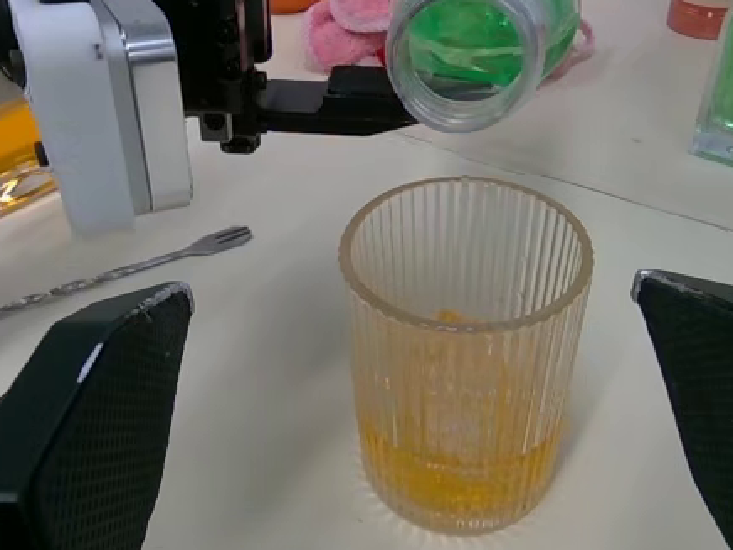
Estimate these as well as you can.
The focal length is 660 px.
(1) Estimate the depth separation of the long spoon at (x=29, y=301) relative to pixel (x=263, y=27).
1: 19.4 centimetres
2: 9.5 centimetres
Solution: 2
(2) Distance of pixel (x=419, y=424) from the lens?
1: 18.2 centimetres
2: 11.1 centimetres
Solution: 1
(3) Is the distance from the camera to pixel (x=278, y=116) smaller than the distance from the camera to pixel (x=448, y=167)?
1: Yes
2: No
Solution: 1
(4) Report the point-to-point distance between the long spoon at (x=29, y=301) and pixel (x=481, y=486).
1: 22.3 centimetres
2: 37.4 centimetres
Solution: 1
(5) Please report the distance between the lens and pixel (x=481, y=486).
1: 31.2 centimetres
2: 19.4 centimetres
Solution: 2
